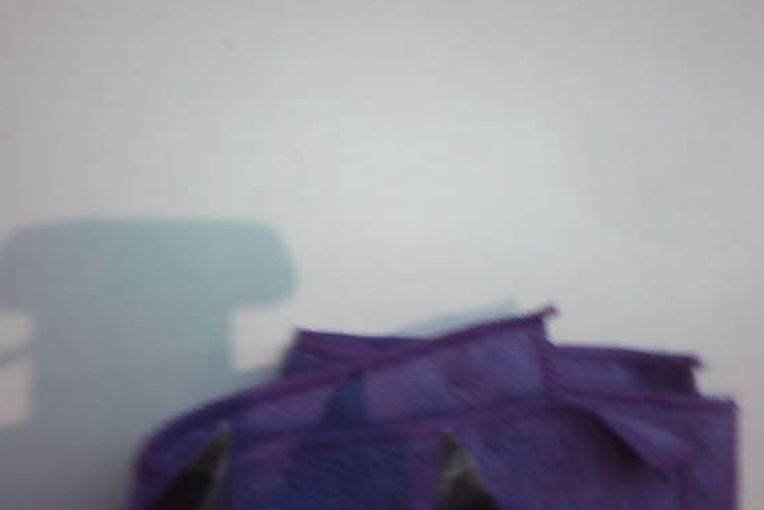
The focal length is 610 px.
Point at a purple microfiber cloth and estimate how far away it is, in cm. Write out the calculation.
Location: (587, 452)
Endpoints: (174, 421), (734, 421)
Size in pixels = 734 - 174 = 560 px
True size ≈ 17.1 cm
Depth = focal length × true size / size in pixels = 610 × 17.1 / 560 = 18.6 cm
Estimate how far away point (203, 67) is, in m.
0.209
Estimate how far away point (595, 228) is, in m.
0.222
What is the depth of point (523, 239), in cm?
21.4
